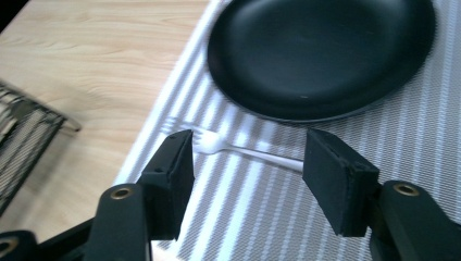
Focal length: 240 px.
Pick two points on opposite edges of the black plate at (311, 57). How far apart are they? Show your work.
Real size ≈ 19.0 cm
Edge pixels: (208, 60), (423, 60)
Size in pixels = 423 - 208 = 215 px
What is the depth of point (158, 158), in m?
0.08
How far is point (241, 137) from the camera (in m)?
0.23
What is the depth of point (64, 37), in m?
0.42
